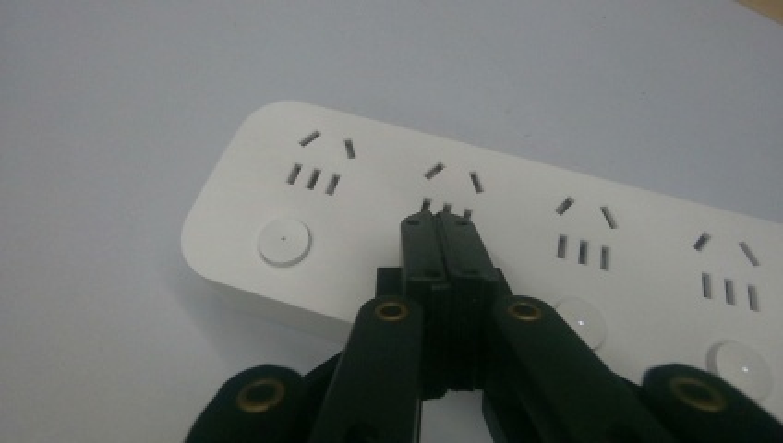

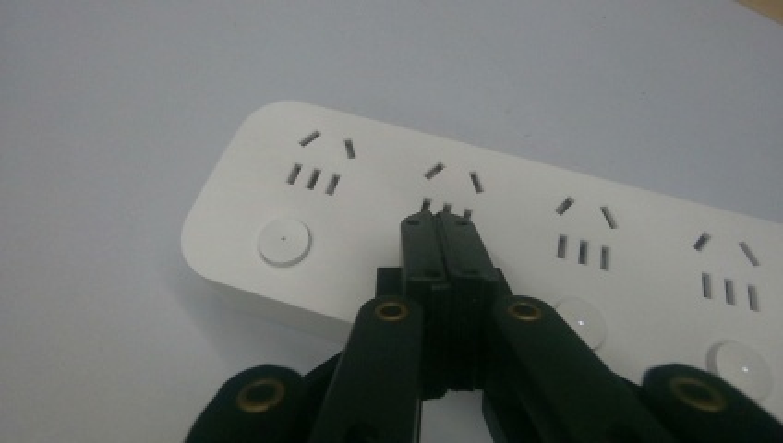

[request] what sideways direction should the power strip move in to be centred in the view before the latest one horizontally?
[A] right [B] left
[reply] B
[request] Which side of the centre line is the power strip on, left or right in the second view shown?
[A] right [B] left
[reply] A
